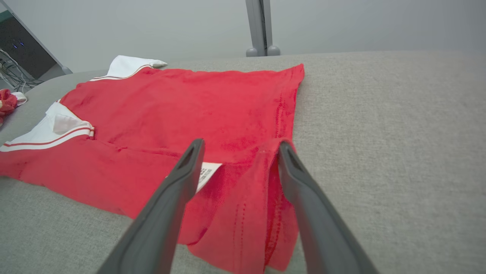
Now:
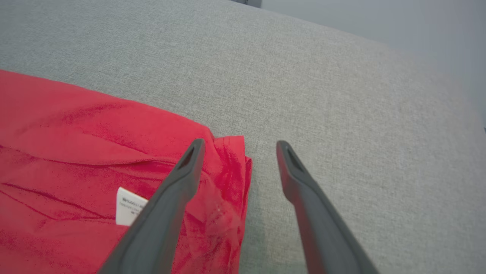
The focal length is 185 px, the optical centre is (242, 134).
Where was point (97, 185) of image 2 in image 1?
hidden
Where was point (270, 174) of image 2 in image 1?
[339, 201]
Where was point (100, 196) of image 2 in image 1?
hidden
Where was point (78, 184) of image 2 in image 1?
hidden
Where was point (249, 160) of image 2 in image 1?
hidden
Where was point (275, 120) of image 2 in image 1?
[327, 144]
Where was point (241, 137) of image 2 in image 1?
hidden
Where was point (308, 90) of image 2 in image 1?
[352, 108]
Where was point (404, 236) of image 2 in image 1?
out of view
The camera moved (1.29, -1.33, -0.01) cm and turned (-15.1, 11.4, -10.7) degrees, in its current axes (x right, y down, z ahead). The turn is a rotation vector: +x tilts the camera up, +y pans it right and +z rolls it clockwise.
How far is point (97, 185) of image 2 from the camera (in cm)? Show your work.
In image 1: hidden, so can't triangulate
Depth by eye ≈ 14.4 cm
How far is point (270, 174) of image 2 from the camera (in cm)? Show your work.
In image 1: (339, 201)
Lens distortion: small
Without the rotation = (339, 201) rotated by (15.1, -11.4, 10.7) degrees = (284, 158)
Shift in y = 158 − 174 = -16 px
Pixels from centre = 158 − 134 = 24 px
Depth = (focal length × move down − pixels from centre × move ahead) / shift = (185 × (-1.33) − 24 × (-0.01)) / (-16) = (-246.05 − (-0.24)) / (-16) = -245.81 / (-16) = 15.4 cm
